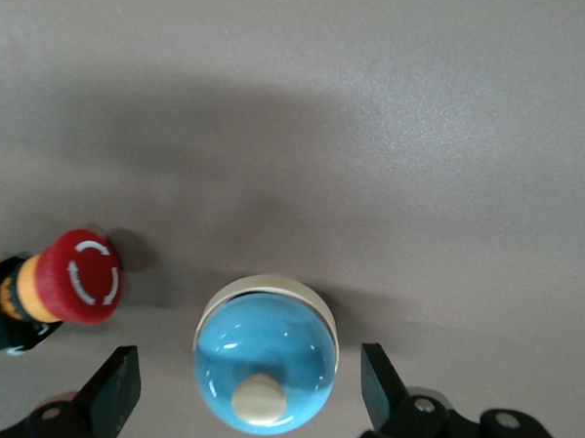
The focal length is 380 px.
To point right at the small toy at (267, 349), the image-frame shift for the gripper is up.
